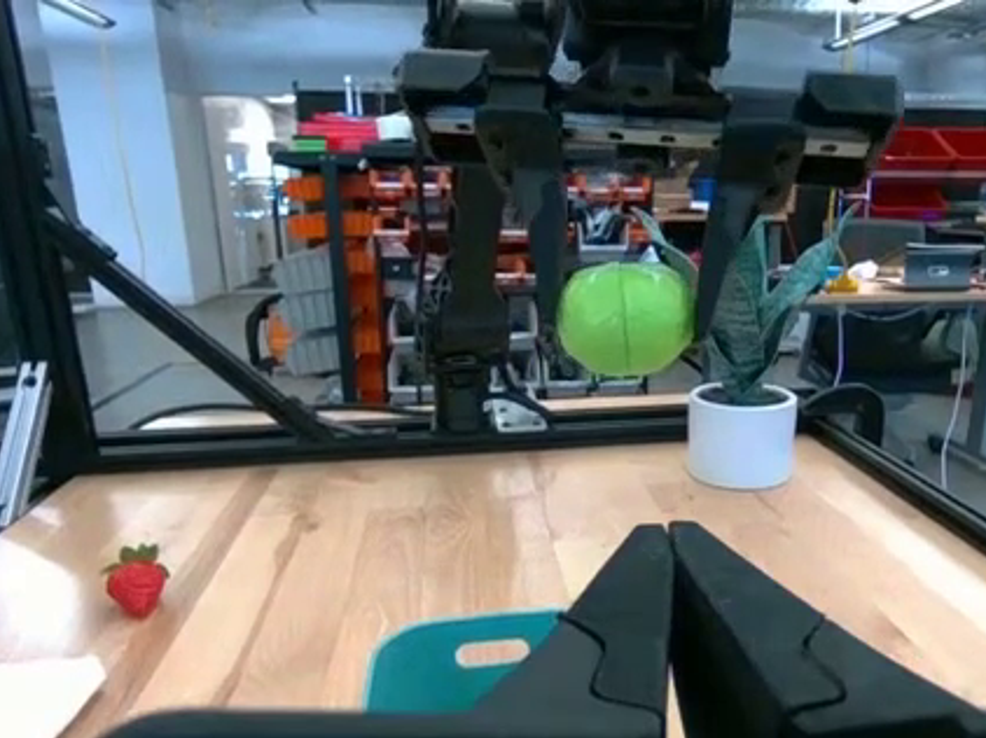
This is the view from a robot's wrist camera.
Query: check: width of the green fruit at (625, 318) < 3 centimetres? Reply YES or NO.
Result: NO
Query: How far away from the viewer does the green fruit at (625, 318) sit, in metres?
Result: 0.276 metres
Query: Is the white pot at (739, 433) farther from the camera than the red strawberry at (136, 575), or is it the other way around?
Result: The white pot
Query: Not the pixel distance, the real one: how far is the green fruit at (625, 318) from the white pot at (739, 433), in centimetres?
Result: 39.2 centimetres
